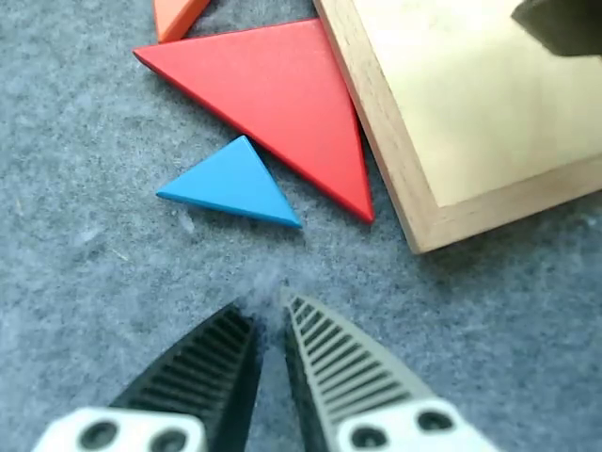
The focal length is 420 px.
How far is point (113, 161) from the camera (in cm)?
14.6
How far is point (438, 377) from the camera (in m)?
0.128
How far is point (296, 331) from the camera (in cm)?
10.9
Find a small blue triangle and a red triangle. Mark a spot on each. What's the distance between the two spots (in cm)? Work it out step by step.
Small blue triangle: at (232, 183), depth ~ 13.1 cm
Red triangle: at (273, 80), depth ~ 13.4 cm
Offset in the image plane ~ 3.5 cm
Depth offset = 13.4 - 13.1 = 0.3 cm
Straight-line distance = sqrt(offset in the image plane**2 + depth offset**2) = sqrt(3.5**2 + 0.3**2) = 3.5 cm
